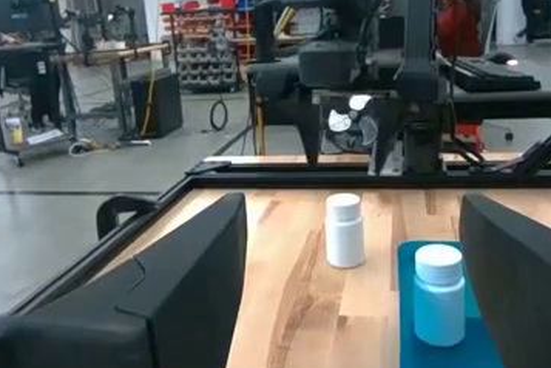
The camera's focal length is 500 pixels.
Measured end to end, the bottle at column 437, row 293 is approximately 7.7 cm.
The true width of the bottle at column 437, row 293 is 3.7 cm.
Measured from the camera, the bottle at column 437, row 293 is 37.6 cm away.
